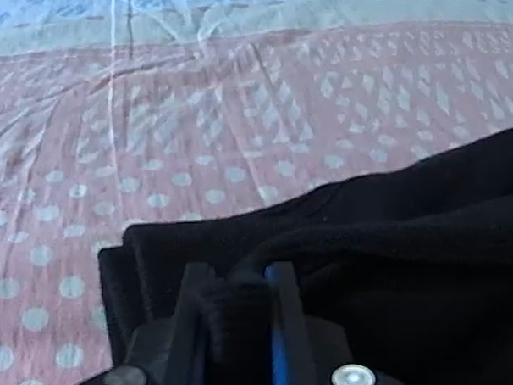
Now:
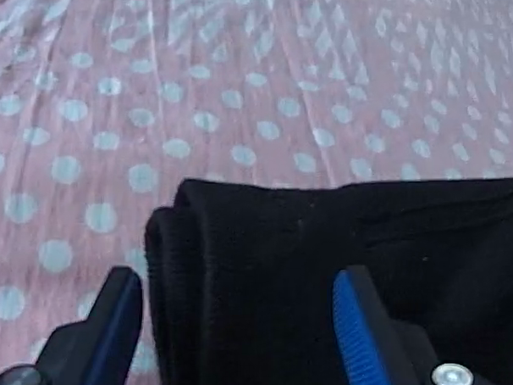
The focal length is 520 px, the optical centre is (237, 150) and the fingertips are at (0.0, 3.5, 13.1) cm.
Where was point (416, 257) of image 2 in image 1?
[344, 248]
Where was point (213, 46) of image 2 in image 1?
[166, 143]
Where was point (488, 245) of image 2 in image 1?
[416, 226]
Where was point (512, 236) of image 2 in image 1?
[444, 214]
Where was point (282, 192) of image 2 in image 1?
[207, 222]
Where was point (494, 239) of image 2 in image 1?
[423, 220]
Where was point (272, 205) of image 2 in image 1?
[196, 232]
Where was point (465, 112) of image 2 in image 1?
[415, 137]
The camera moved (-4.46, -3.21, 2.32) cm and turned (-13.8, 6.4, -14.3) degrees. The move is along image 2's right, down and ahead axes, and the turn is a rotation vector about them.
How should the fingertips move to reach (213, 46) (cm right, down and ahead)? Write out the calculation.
In image 1: (166, 143)
Lens distortion: small
Without the rotation = (166, 143) rotated by (13.8, -6.4, 14.3) degrees = (123, -12)
Disparity in x = 123 - 213 = -90 px
Pixels from centre = 123 - 237 = -114 px
Depth = (focal length * move right - pixels from centre * move ahead) / disparity = (520 * (-4.46) - (-114) * 2.32) / (-90) = (-2319.2 - (-264.48)) / (-90) = -2054.72 / (-90) = 22.8 cm
Right of the camera = (x - centre x) * depth / focal length = (213 - 237) * 22.8 / 520 = -1.1 cm
Down from the camera = (y - centre y) * depth / focal length = (46 - 150) * 22.8 / 520 = -4.6 cm
Offset = (right, down, depth) - fingertips = (-1.1, -4.6, 22.8) - (0.0, 3.5, 13.1) = (-1.1, -8.1, 9.7) cm
Is that point where the fingertips would close? no
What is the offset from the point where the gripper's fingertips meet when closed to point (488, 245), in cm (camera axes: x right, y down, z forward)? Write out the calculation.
In image 1: (416, 226)
Lens distortion: too large to triangulate
Depth: about 16.0 cm
Right of the camera: about 8.5 cm
Down from the camera: about 3.2 cm
Offset = (right, down, depth) - fingertips = (8.5, 3.2, 16.0) - (0.0, 3.5, 13.1) = (8.5, -0.3, 2.9) cm
Is that point where the fingertips would close? no
